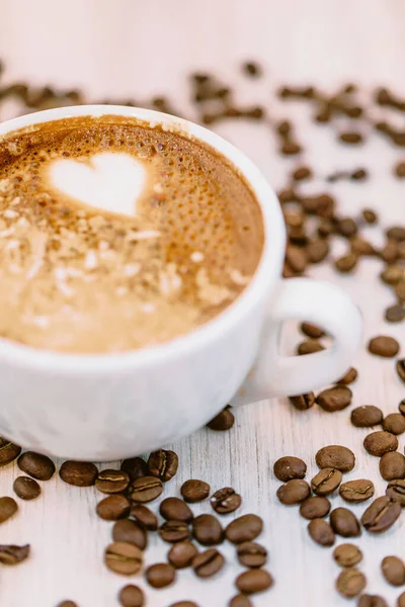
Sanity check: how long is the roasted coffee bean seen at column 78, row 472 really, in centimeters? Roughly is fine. 1 cm
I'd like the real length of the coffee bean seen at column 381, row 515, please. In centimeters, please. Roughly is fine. 1 cm
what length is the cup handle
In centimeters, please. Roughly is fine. 4 cm
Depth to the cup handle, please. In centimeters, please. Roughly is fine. 37 cm
